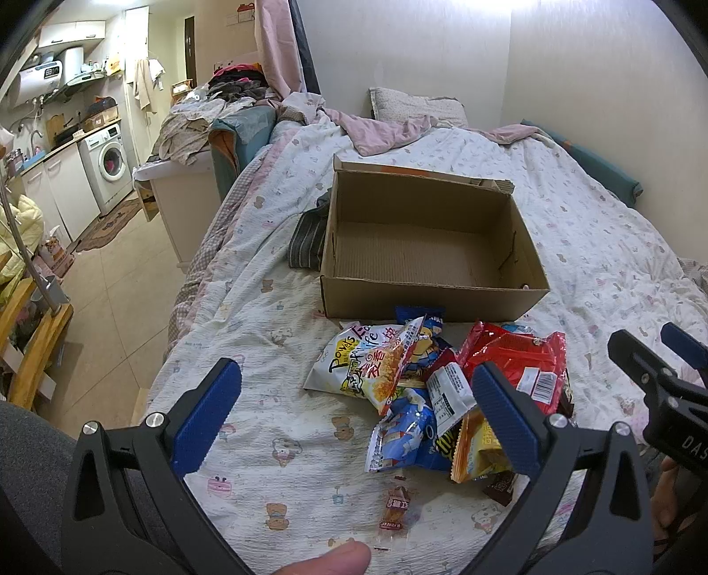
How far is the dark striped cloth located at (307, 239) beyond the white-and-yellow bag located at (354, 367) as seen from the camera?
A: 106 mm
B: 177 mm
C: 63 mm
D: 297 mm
B: 177 mm
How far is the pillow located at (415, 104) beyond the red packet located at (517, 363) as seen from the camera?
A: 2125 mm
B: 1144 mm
B: 1144 mm
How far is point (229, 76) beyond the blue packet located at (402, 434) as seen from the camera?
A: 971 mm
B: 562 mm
B: 562 mm
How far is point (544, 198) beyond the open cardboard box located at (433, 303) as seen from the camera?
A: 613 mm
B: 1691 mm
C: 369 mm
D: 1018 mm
C: 369 mm
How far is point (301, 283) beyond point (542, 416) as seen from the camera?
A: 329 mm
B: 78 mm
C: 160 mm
A: 329 mm
